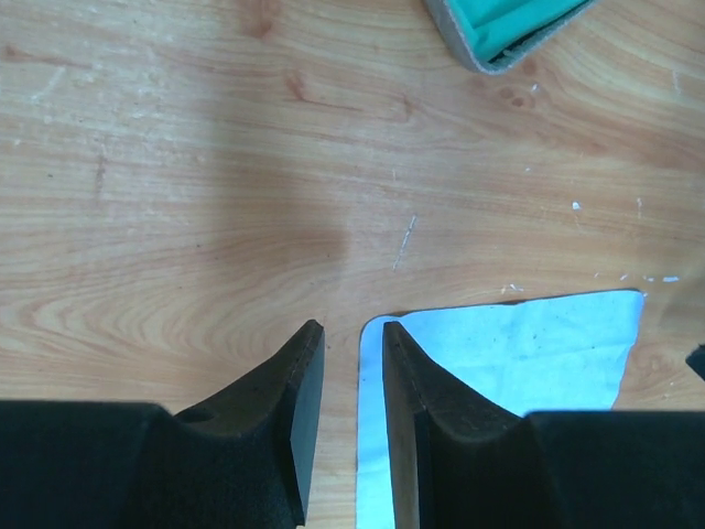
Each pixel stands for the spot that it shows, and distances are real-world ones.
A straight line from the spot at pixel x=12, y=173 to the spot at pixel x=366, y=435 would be 166 millimetres long.
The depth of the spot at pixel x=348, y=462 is 218 millimetres.
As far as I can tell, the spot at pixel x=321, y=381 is 129 millimetres from the camera.
